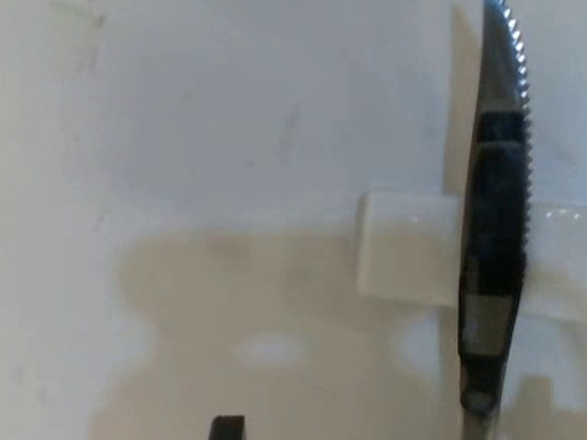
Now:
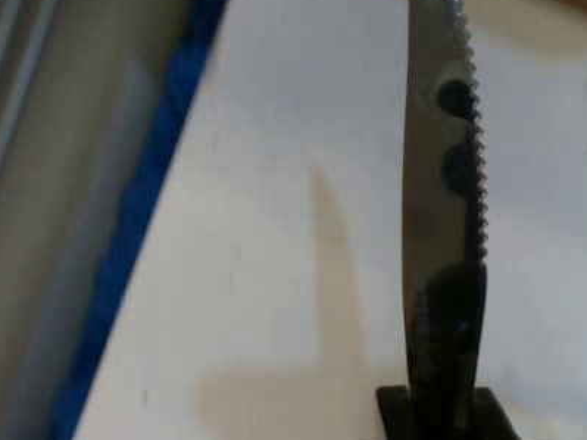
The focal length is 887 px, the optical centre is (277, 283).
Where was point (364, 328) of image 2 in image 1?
[289, 119]
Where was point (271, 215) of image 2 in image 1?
out of view
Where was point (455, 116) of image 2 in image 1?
moved
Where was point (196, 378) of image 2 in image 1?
[61, 208]
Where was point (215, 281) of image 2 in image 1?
[75, 68]
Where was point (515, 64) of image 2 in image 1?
out of view
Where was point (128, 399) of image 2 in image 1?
out of view
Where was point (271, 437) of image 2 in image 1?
[171, 280]
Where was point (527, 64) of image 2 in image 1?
out of view
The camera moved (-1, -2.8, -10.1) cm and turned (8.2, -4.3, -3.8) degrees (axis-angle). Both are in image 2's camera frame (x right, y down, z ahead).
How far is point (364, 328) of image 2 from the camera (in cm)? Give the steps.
Same point in image 1: (289, 119)
Lens distortion: small
Without the rotation = (289, 119) rotated by (-8.2, 4.3, 3.8) degrees = (362, 251)
Parallax in y = 251 − 328 = -77 px
Pixels from centre = 251 − 283 = -32 px
Depth = (focal length × move down − pixels from centre × move ahead) ÷ parallax = (887 × (-2.8) − (-32) × (-10.1)) ÷ (-77) = (-2483.6 − 323.2) ÷ (-77) = -2806.8 ÷ (-77) = 36.5 cm
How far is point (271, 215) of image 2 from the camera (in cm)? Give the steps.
Same point in image 1: out of view, so can't triangulate
Depth by eye ≈ 37.8 cm
